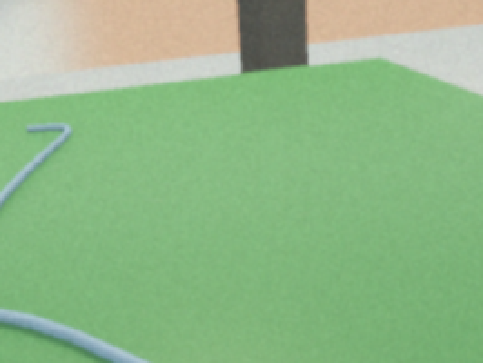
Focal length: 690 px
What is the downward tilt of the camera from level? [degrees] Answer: 20
